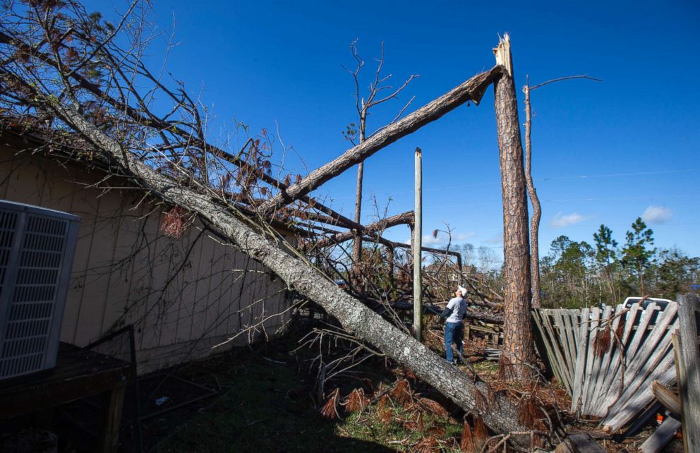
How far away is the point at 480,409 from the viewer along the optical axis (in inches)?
115

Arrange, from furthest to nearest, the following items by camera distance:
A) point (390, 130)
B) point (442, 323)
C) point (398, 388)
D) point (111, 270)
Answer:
point (442, 323) > point (390, 130) > point (111, 270) > point (398, 388)

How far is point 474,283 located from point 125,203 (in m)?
7.00

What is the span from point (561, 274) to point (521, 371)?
13.2 meters

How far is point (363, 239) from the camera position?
807cm

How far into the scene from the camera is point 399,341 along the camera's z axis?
323cm

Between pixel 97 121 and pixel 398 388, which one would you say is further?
pixel 97 121

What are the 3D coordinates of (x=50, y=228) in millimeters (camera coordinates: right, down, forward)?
(-1803, 15, 2041)

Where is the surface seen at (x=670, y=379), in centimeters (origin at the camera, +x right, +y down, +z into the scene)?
(303, 145, 320)

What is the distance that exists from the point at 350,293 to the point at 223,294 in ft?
7.57

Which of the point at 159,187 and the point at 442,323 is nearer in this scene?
the point at 159,187

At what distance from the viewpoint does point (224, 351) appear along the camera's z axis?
5930 millimetres

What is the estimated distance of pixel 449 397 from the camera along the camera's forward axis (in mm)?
3039

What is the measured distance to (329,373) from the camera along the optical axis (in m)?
4.77

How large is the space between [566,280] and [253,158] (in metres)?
15.4

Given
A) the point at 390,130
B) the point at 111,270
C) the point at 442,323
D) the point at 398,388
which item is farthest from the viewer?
the point at 442,323

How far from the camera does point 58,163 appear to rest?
11.8 feet

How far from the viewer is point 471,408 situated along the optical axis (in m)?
2.97

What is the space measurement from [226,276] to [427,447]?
4.27 metres

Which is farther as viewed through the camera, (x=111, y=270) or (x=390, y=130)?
(x=390, y=130)

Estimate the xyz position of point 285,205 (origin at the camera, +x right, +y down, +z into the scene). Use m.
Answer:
(-1.04, -0.34, 5.48)

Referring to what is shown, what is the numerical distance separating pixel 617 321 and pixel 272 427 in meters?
3.93

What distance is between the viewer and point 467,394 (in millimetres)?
2988
